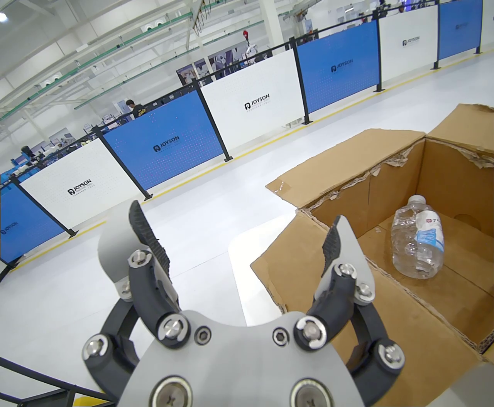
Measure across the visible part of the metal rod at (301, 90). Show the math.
Real size ≈ 116.0 cm
Endpoints: (293, 36), (307, 123)
Size in pixels = sqrt((307 - 293)^2 + (123 - 36)^2) = 88 px
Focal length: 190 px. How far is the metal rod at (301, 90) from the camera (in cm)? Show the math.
Depth = focal length * real size / size in pixels = 190 * 116.0 / 88 = 250.5 cm
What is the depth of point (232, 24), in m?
7.19
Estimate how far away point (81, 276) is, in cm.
190.9
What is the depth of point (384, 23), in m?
2.45
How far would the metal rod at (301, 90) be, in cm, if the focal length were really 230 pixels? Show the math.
Depth = focal length * real size / size in pixels = 230 * 116.0 / 88 = 303.2 cm
